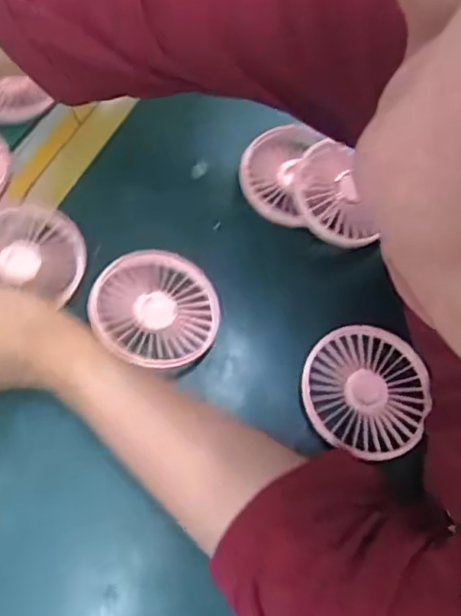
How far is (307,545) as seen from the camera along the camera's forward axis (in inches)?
13.05

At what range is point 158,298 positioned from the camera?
1.404 ft

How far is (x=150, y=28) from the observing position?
32.9 cm

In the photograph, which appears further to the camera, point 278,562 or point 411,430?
point 411,430

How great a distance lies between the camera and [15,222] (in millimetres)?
438

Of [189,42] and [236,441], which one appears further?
[236,441]

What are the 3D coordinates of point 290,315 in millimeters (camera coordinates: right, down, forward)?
(46, 4, 471)

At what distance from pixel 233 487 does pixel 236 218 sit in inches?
8.28

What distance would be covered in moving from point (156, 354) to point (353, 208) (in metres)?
0.187

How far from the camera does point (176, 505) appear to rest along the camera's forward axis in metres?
0.357

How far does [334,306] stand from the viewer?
47.0 centimetres

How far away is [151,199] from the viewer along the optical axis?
1.544 feet

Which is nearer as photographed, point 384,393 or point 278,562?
point 278,562

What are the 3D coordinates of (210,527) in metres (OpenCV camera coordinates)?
(-0.012, 0.120, 0.351)

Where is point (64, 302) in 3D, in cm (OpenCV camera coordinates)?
(-11.7, -0.5, 42.5)

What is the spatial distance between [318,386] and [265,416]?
0.051 m

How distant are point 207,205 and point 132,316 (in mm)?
117

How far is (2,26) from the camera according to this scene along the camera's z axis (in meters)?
0.360

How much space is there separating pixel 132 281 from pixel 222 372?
0.098 meters

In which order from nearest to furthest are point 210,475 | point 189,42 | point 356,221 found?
1. point 189,42
2. point 210,475
3. point 356,221

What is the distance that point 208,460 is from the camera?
0.361 m

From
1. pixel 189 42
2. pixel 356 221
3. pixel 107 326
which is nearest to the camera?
pixel 189 42

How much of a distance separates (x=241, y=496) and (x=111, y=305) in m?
0.152
